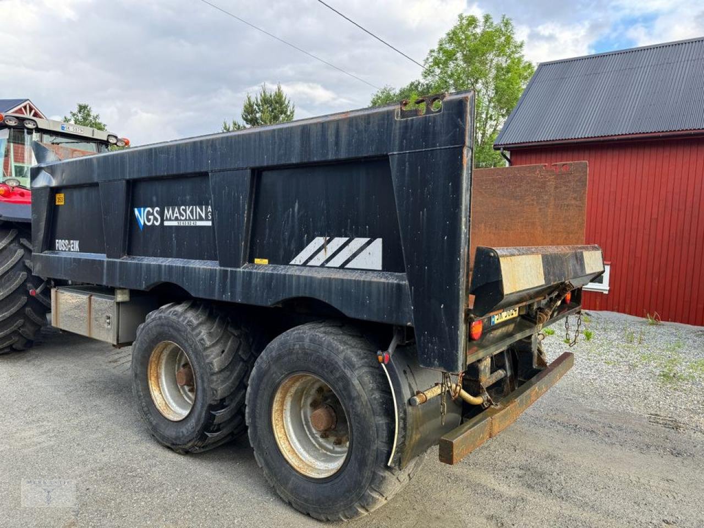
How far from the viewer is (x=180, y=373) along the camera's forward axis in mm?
3576

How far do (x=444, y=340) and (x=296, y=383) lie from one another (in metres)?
0.99

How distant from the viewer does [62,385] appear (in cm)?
493

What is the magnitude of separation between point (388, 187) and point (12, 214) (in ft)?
15.9

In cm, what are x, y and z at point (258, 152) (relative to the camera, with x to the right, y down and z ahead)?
(-54, -65, 293)

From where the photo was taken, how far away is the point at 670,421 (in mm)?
4316

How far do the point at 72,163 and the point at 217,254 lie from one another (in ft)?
6.73

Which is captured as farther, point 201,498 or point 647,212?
point 647,212

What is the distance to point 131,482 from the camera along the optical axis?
3123 millimetres

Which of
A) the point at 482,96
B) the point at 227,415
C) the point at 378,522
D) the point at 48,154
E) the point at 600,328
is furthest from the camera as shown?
the point at 482,96

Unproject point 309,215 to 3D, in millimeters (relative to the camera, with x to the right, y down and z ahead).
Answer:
(-237, -268, 2797)

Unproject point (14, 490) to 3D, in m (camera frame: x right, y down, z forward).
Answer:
(-2.02, 1.35, 2.99)

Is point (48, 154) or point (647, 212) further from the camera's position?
point (647, 212)

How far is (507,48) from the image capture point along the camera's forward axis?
106 feet

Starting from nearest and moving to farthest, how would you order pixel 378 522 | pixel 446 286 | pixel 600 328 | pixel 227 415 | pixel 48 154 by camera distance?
pixel 446 286 < pixel 378 522 < pixel 227 415 < pixel 48 154 < pixel 600 328

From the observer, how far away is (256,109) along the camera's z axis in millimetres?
42156

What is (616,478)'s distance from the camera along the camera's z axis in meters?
3.25

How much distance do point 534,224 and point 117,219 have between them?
129 inches

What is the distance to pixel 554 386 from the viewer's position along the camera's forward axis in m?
5.17

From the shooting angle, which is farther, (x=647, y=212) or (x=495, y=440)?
(x=647, y=212)

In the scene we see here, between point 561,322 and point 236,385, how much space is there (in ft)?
22.8

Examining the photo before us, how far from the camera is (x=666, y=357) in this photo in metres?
6.53

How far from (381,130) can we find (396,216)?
0.42 meters
